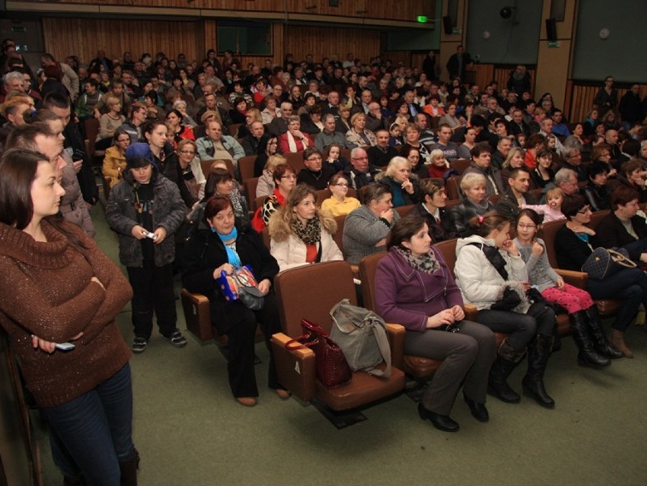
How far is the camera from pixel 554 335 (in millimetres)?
3547

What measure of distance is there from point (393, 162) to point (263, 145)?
191 cm

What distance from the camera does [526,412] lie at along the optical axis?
3.33 m

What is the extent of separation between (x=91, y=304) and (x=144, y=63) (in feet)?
37.7

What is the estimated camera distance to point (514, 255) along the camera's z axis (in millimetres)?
3658

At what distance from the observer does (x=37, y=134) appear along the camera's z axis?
101 inches

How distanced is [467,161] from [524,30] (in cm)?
918

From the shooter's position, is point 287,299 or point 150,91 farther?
point 150,91

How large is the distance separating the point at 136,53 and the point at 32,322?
45.3 feet

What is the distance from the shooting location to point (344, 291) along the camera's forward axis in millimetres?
3303

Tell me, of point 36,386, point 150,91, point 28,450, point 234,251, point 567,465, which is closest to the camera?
point 36,386

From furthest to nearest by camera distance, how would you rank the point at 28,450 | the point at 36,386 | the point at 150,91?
the point at 150,91, the point at 28,450, the point at 36,386

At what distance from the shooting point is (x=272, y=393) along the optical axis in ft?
11.3

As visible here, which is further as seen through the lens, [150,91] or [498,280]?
[150,91]

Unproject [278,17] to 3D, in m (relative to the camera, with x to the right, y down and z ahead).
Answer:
(-1.09, -5.45, 13.65)

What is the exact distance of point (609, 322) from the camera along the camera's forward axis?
4553 mm

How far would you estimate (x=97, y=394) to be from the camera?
2.00m

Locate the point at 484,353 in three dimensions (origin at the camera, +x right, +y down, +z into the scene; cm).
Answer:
(91, 63, 318)

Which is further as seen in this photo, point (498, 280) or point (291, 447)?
point (498, 280)

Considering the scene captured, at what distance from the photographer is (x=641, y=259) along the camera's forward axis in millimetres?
4301

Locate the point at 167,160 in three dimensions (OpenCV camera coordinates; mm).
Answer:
(-1320, -697, 4782)

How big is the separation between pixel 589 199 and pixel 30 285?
17.6 feet

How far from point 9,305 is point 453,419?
242 centimetres
